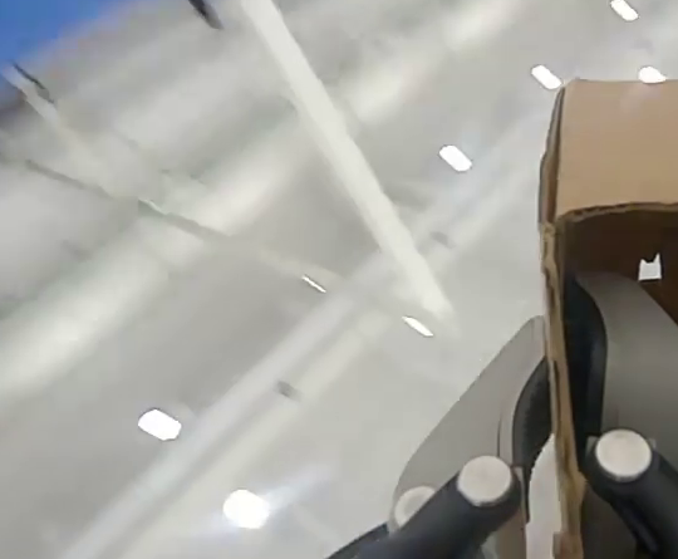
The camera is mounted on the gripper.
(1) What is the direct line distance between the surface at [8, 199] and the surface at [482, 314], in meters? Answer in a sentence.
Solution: The distance of the surface at [8, 199] from the surface at [482, 314] is about 3.58 m.
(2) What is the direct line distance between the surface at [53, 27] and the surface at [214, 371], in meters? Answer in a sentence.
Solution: The distance of the surface at [53, 27] from the surface at [214, 371] is about 2.73 m.
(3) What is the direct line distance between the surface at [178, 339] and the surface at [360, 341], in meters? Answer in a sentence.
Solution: The distance of the surface at [178, 339] from the surface at [360, 341] is about 1.49 m.
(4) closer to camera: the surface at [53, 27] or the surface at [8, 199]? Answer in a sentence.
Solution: Between the surface at [53, 27] and the surface at [8, 199], the one closer to the camera is the surface at [53, 27].
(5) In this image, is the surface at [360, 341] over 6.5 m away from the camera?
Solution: No
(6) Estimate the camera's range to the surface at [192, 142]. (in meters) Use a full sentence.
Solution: The distance between the camera and the surface at [192, 142] comes out to 5.38 m.
